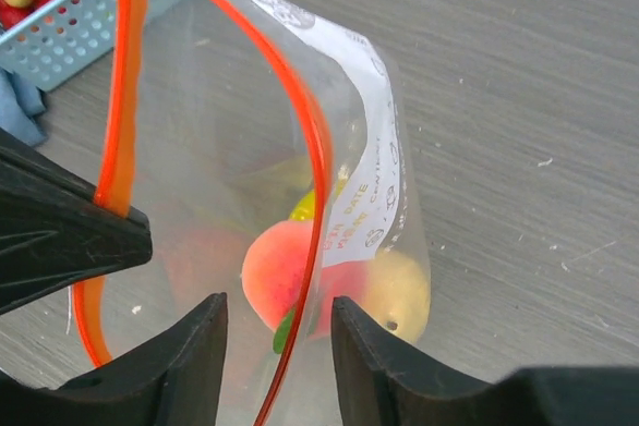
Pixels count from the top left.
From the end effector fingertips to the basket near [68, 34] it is 39.0 centimetres.
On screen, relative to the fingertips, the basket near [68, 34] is higher.
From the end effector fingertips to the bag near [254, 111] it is 30.0 centimetres.
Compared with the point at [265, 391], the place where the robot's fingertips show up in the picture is higher.
